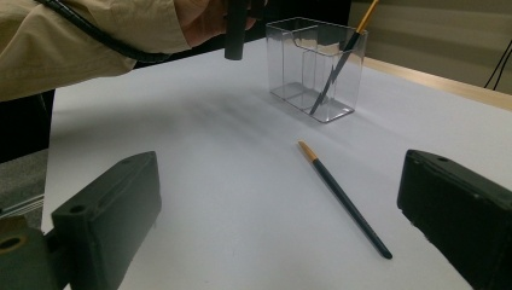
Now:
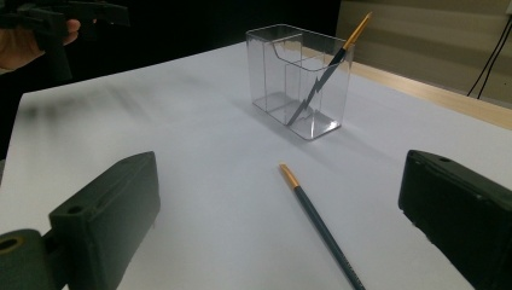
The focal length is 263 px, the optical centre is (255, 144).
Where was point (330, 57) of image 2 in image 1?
[344, 44]
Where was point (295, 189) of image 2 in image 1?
[313, 161]
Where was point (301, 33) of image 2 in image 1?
[316, 24]
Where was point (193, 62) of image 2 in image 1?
[212, 58]
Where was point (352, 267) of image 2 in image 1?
[367, 225]
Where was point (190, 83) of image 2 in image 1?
[210, 76]
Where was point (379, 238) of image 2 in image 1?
[392, 202]
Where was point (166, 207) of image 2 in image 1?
[195, 177]
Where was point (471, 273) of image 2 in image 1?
on the gripper
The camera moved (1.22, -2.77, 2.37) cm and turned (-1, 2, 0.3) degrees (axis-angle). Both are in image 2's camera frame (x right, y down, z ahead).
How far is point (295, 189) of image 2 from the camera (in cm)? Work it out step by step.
In image 1: (313, 161)
Lens distortion: small
With the camera's turn undone = (313, 161) rotated by (1, -2, -0.3) degrees = (303, 156)
Disparity in y = 156 - 189 = -33 px
Pixels from centre = 156 - 144 = 12 px
Depth = (focal length * move down - pixels from centre * move ahead) / disparity = (263 * (-2.77) - 12 * 2.37) / (-33) = (-728.51 - 28.44) / (-33) = -756.95 / (-33) = 22.9 cm
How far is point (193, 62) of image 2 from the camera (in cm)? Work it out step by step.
In image 1: (212, 58)
Lens distortion: small
With the camera's turn undone = (212, 58) rotated by (1, -2, -0.3) degrees = (202, 53)
Disparity in x = 202 - 193 = 9 px, too small to triangulate
Estimated depth ≈ 54.9 cm
